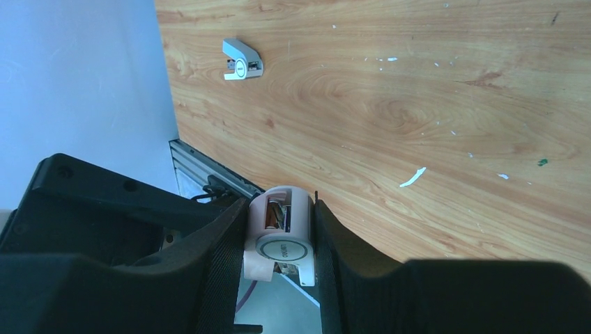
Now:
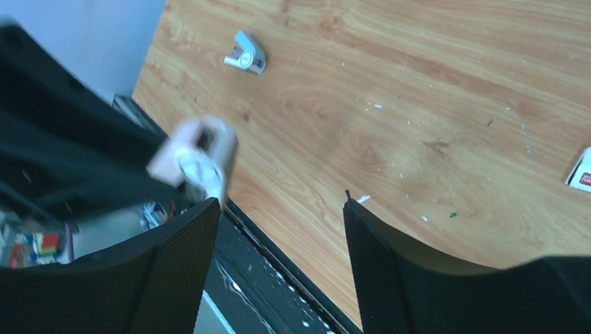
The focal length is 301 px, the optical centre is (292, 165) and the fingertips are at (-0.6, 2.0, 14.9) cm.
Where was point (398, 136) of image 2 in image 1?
[431, 86]
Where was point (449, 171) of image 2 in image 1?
[515, 107]
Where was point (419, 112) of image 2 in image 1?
[444, 46]
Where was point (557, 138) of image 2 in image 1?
out of view
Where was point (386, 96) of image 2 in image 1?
[396, 43]
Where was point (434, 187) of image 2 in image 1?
[502, 134]
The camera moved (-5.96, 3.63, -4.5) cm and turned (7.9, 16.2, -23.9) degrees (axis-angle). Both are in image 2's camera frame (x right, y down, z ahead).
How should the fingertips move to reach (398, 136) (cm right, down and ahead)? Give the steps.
Match in image 1: (431, 86)
Lens distortion: small
Corrected for the turn = (431, 86) rotated by (-7.9, -16.2, 23.9) degrees = (348, 173)
Disparity in x = 348 − 398 = -50 px
Pixels from centre = 348 − 292 = 56 px
Depth = (focal length × move right − pixels from centre × move ahead) / disparity = (301 × (-5.96) − 56 × (-4.5)) / (-50) = (-1793.96 − (-252)) / (-50) = -1541.96 / (-50) = 30.8 cm
Right of the camera = (x − centre x) × depth / focal length = (398 − 292) × 30.8 / 301 = 10.8 cm
Down from the camera = (y − centre y) × depth / focal length = (136 − 165) × 30.8 / 301 = -3.0 cm
Offset = (right, down, depth) − fingertips = (10.8, -3.0, 30.8) − (-0.6, 2.0, 14.9) = (11.4, -5.0, 15.9) cm
Between the fingers? no
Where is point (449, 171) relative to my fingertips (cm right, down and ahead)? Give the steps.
Match in image 1: (515, 107)
Lens distortion: small
Corrected for the turn = (515, 107) rotated by (-7.9, -16.2, 23.9) degrees = (401, 219)
Disparity in x = 401 − 449 = -48 px
Pixels from centre = 401 − 292 = 109 px
Depth = (focal length × move right − pixels from centre × move ahead) / disparity = (301 × (-5.96) − 109 × (-4.5)) / (-48) = (-1793.96 − (-490.5)) / (-48) = -1303.46 / (-48) = 27.2 cm
Right of the camera = (x − centre x) × depth / focal length = (449 − 292) × 27.2 / 301 = 14.2 cm
Down from the camera = (y − centre y) × depth / focal length = (171 − 165) × 27.2 / 301 = 0.5 cm
Offset = (right, down, depth) − fingertips = (14.2, 0.5, 27.2) − (-0.6, 2.0, 14.9) = (14.8, -1.5, 12.3) cm
Between the fingers? no
